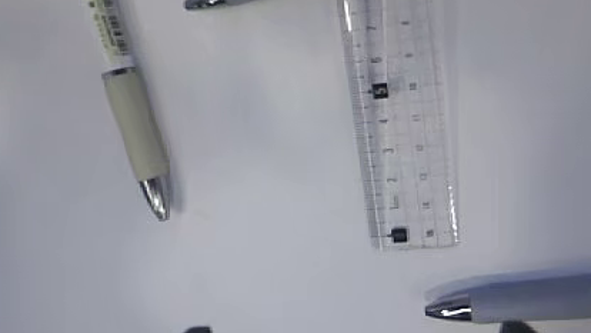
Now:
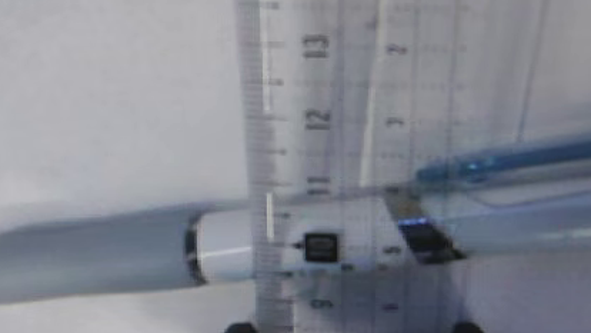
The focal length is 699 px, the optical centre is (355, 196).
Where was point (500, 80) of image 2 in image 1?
out of view
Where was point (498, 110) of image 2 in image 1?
out of view
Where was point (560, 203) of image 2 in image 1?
out of view
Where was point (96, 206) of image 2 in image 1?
out of view
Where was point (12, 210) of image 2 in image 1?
out of view
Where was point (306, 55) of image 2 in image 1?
out of view
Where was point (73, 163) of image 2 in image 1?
out of view
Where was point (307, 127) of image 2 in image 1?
out of view
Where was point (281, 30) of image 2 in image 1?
out of view
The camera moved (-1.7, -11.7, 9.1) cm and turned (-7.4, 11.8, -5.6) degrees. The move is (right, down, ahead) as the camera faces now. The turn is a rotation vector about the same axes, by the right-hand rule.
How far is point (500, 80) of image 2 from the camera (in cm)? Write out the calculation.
Match in image 1: out of view, so can't triangulate
Depth by eye ~ 10.4 cm
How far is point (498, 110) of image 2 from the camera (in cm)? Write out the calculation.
Match in image 1: out of view, so can't triangulate
Depth by eye ~ 10.5 cm
